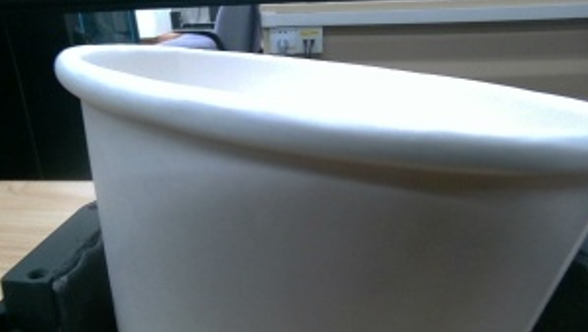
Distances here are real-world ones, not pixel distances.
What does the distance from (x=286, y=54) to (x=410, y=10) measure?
408 mm

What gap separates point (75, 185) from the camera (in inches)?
15.33

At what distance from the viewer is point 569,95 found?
1.47 metres

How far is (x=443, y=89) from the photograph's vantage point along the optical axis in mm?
112

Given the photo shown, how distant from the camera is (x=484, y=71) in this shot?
4.750ft

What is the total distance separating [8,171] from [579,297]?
5.228 ft

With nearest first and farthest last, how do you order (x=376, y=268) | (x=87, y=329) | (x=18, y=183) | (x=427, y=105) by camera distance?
(x=376, y=268) → (x=87, y=329) → (x=427, y=105) → (x=18, y=183)

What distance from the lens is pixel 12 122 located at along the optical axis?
128.3 cm

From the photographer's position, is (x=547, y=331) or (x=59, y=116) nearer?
(x=547, y=331)

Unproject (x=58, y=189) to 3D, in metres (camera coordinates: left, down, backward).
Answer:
(0.217, 0.022, -0.381)

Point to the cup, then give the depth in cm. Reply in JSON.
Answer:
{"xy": [331, 252], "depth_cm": 4.1}

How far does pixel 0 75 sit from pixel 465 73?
1.45m

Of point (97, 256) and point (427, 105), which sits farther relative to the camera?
point (427, 105)

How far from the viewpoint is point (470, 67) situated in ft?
4.75

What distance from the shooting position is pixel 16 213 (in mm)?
340

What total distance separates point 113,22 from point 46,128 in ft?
1.90

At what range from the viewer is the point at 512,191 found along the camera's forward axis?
0.04 m

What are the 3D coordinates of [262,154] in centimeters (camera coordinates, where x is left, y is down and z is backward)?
(0.3, -0.1, -3.8)
